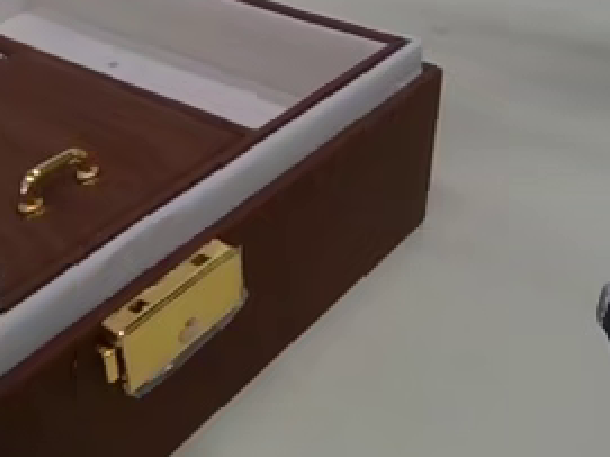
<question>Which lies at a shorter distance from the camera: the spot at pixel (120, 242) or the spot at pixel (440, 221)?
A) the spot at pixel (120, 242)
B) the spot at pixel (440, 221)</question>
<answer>A</answer>
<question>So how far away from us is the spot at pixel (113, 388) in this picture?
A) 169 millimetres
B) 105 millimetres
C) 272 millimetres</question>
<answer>A</answer>
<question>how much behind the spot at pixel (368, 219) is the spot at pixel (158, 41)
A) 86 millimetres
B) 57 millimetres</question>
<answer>B</answer>
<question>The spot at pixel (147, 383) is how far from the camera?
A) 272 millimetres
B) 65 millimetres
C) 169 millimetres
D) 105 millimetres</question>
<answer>C</answer>
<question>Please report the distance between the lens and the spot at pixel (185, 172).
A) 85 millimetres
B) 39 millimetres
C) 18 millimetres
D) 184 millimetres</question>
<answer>D</answer>
